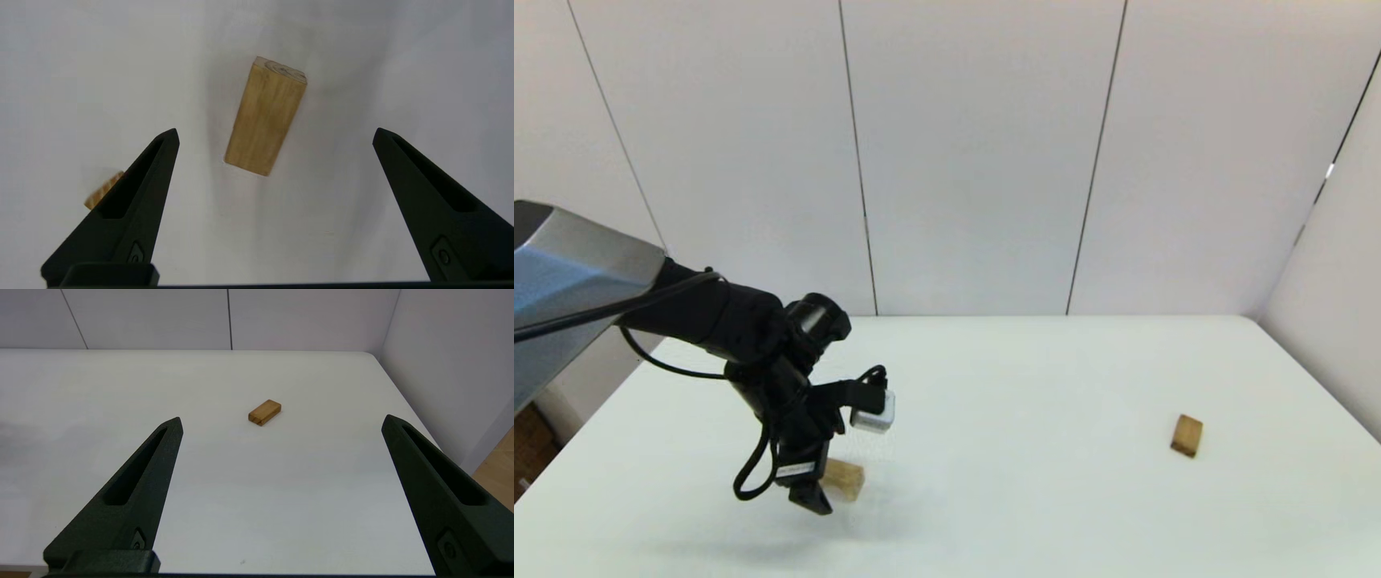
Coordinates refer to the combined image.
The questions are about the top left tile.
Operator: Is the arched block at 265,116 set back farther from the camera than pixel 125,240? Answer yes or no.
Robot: Yes
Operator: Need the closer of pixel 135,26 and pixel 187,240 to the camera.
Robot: Pixel 135,26
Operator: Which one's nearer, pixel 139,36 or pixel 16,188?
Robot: Pixel 139,36
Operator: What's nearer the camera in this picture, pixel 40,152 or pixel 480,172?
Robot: Pixel 480,172
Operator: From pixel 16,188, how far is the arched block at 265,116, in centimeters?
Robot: 23.8 cm
